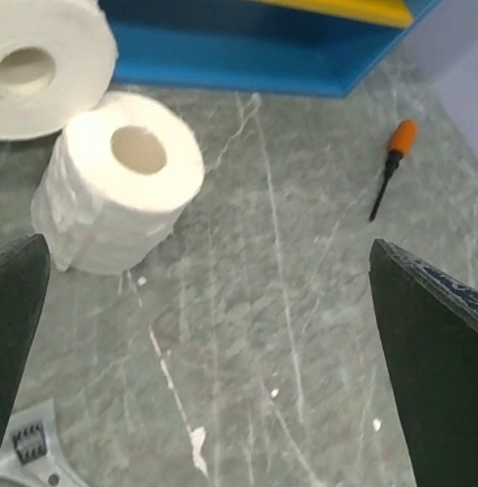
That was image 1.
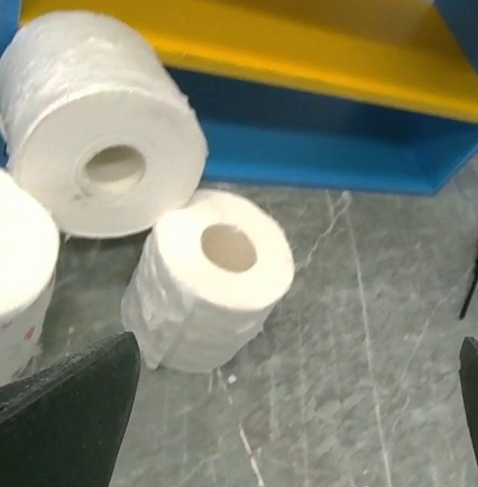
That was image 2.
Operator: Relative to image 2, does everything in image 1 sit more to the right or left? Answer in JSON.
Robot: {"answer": "left"}
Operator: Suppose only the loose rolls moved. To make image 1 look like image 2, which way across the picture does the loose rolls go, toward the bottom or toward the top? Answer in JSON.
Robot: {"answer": "toward the bottom"}
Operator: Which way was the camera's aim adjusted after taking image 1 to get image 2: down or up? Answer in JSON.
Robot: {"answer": "up"}
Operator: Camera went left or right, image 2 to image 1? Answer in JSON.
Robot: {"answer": "right"}
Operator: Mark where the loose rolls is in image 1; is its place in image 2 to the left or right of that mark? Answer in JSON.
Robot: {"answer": "right"}
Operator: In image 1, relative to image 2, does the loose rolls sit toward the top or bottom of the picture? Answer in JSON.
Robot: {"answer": "top"}
